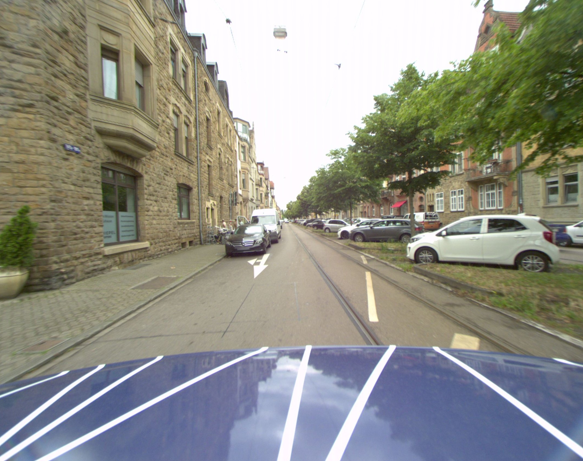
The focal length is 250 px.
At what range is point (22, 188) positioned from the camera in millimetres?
5778

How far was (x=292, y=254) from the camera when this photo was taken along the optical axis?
12.1 m

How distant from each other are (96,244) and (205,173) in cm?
1015

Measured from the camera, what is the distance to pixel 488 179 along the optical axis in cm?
1861

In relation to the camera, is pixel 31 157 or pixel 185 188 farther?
pixel 185 188

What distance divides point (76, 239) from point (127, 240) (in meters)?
2.59

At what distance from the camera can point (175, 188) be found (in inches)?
495

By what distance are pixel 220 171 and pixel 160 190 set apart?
10808mm

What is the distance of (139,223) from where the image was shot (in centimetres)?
982

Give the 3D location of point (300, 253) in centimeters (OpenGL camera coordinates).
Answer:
(54, -113, -1266)

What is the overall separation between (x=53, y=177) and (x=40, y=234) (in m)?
1.34

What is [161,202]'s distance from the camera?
11.2 meters

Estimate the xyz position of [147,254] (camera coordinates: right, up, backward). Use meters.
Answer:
(-5.47, -0.91, -10.02)

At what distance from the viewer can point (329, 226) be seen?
2477cm

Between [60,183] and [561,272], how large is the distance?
12.8 metres

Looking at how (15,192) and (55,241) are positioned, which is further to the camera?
(55,241)

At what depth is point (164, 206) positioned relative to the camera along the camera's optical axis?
11.6 meters

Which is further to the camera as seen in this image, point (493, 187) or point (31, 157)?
point (493, 187)

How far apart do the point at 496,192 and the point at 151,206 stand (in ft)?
75.5

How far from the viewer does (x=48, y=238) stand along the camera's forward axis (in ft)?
19.9

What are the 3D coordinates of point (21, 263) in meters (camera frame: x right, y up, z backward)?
(-5.47, -0.66, -5.51)

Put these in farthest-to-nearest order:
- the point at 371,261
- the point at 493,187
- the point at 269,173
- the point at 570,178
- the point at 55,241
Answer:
the point at 269,173 > the point at 493,187 > the point at 570,178 > the point at 371,261 > the point at 55,241

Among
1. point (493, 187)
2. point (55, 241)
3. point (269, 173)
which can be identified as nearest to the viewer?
point (55, 241)
